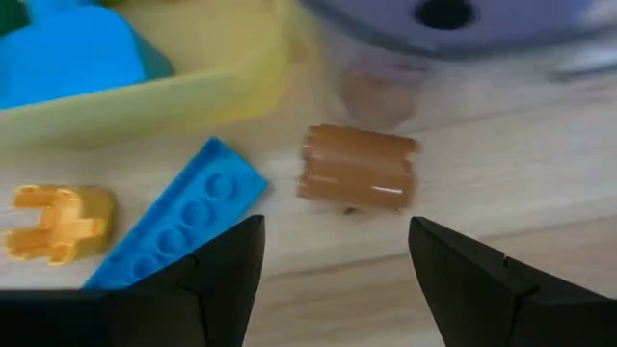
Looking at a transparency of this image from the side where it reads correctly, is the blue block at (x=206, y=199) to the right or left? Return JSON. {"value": "left"}
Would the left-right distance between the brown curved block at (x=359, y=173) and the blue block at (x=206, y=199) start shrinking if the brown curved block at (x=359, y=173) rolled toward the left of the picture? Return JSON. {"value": "yes"}
